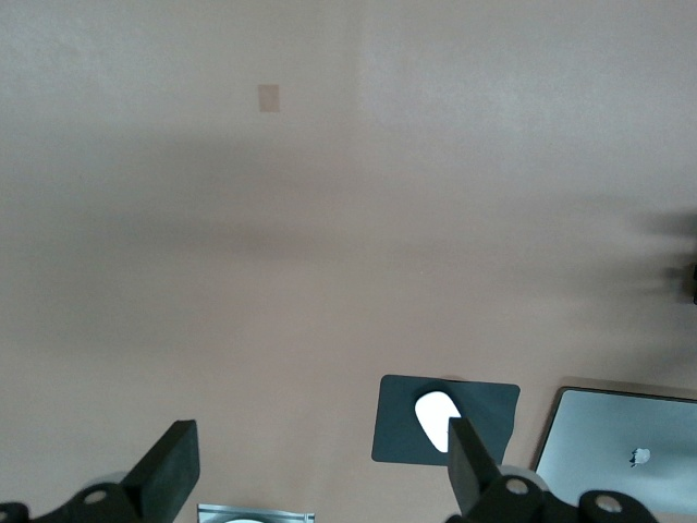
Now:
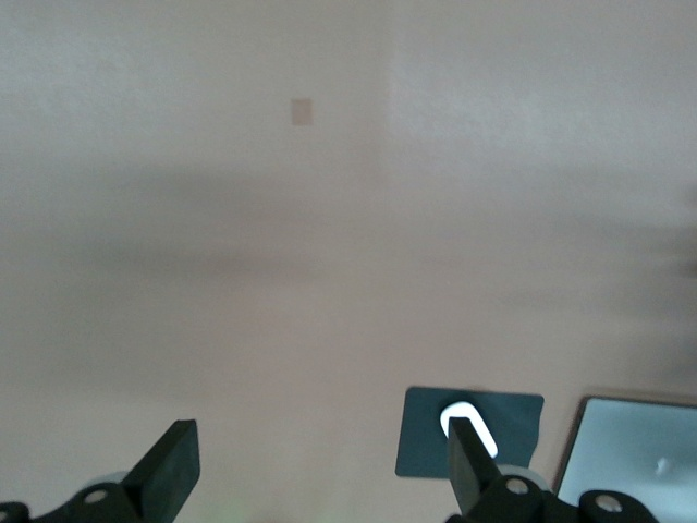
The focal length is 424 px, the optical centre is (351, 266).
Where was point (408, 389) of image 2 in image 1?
[384, 377]
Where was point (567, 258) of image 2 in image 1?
[544, 249]
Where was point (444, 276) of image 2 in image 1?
[418, 266]
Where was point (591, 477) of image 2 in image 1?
[567, 467]
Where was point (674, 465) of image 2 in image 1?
[651, 456]
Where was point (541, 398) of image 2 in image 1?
[517, 388]
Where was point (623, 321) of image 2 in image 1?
[601, 313]
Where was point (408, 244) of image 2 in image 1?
[381, 234]
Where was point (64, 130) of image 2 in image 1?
[30, 116]
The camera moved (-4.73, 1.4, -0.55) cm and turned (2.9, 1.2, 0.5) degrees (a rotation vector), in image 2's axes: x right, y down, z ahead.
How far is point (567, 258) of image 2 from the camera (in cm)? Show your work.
Same point in image 1: (544, 249)
Lens distortion: small
With the camera's turn undone = (544, 249) rotated by (-2.9, -1.2, -0.5) degrees = (533, 269)
Disparity in x = 533 - 567 = -34 px
Pixels from centre = 533 - 351 = 182 px
Depth = (focal length * move right - pixels from centre * move ahead) / disparity = (424 * (-4.73) - 182 * (-0.55)) / (-34) = (-2005.52 - (-100.1)) / (-34) = -1905.42 / (-34) = 56.0 cm
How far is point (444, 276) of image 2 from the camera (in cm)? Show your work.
Same point in image 1: (418, 266)
Lens distortion: small
With the camera's turn undone = (418, 266) rotated by (-2.9, -1.2, -0.5) degrees = (409, 287)
Disparity in x = 409 - 444 = -35 px
Pixels from centre = 409 - 351 = 58 px
Depth = (focal length * move right - pixels from centre * move ahead) / disparity = (424 * (-4.73) - 58 * (-0.55)) / (-35) = (-2005.52 - (-31.9)) / (-35) = -1973.62 / (-35) = 56.4 cm
